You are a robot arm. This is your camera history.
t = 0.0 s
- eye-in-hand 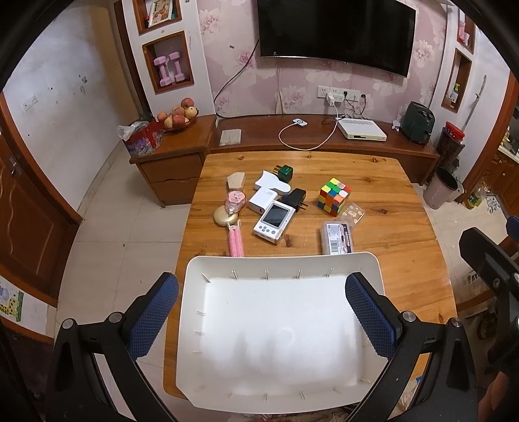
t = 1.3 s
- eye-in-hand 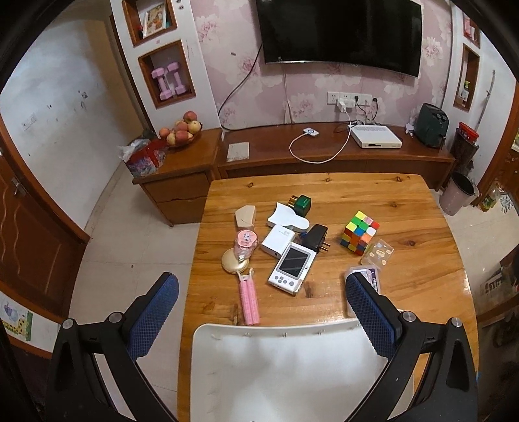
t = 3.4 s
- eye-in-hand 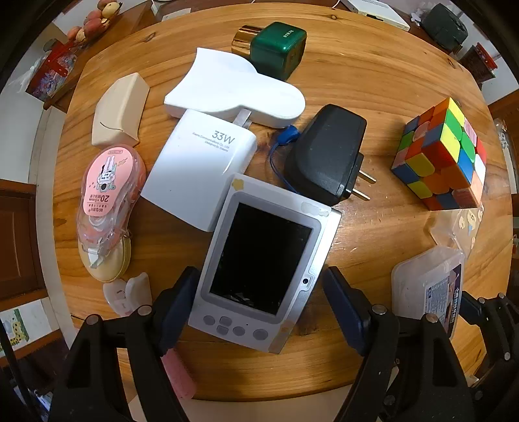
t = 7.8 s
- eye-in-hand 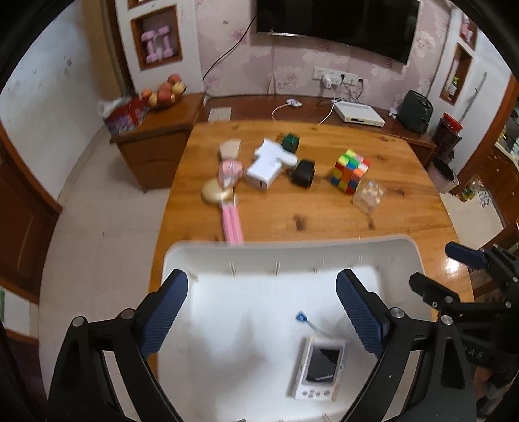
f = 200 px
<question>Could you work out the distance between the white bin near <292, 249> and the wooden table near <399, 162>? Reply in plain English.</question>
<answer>The vector from the white bin near <292, 249> to the wooden table near <399, 162> has a length of 43.5 cm.</answer>
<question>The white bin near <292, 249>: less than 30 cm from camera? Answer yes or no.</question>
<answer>yes</answer>
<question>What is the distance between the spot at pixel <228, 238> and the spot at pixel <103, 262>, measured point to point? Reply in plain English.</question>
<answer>In the real scene, the spot at pixel <228, 238> and the spot at pixel <103, 262> are separated by 111.8 cm, point to point.</answer>
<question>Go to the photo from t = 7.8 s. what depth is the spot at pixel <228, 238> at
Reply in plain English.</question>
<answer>The camera sees the spot at pixel <228, 238> at a depth of 28.1 cm.</answer>
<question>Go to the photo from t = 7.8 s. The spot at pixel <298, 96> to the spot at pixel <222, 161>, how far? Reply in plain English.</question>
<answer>The spot at pixel <298, 96> and the spot at pixel <222, 161> sit about 113.9 cm from each other.</answer>
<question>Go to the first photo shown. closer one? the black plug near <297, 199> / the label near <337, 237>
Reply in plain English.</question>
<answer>Of the black plug near <297, 199> and the label near <337, 237>, nearest the camera position is the label.</answer>
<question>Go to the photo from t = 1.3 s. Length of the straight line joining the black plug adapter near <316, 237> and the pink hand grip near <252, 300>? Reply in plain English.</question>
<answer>The black plug adapter near <316, 237> and the pink hand grip near <252, 300> sit about 16.9 cm from each other.</answer>
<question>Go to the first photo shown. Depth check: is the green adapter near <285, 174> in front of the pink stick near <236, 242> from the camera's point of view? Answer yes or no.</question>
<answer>no</answer>
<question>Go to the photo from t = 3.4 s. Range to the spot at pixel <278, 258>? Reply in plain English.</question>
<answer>The depth at the spot at pixel <278, 258> is 9.2 cm.</answer>
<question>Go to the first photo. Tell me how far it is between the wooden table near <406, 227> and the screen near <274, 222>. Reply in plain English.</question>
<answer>Going straight from the wooden table near <406, 227> to the screen near <274, 222> covers 34.1 cm.</answer>
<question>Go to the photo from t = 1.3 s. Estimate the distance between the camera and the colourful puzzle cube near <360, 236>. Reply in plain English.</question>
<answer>The image puts the colourful puzzle cube near <360, 236> at a depth of 32.9 cm.</answer>
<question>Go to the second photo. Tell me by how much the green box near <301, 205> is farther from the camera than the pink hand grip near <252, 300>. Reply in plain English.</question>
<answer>Relative to the pink hand grip near <252, 300>, the green box near <301, 205> is further back by 9.2 cm.</answer>
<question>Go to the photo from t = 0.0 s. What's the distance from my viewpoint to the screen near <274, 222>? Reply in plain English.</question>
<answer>The range from the camera to the screen near <274, 222> is 41.0 cm.</answer>
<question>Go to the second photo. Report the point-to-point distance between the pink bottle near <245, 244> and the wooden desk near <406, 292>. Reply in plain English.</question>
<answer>Measured in 3D, the distance from the pink bottle near <245, 244> to the wooden desk near <406, 292> is 34.0 cm.</answer>
